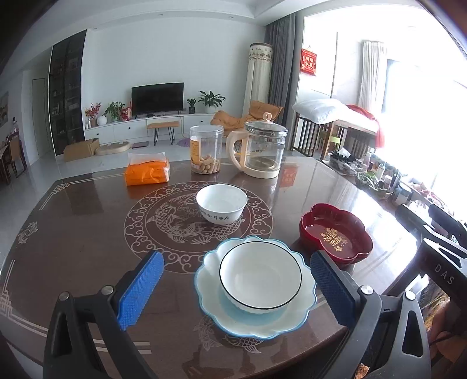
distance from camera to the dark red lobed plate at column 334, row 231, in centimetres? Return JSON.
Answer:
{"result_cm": 37.1}
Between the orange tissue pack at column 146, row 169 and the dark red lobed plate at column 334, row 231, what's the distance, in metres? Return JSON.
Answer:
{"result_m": 0.542}
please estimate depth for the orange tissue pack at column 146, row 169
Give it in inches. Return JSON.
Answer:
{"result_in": 19.4}
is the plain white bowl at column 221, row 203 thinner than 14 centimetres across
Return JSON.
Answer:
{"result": true}
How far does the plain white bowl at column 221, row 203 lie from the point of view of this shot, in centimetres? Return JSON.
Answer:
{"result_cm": 41.8}
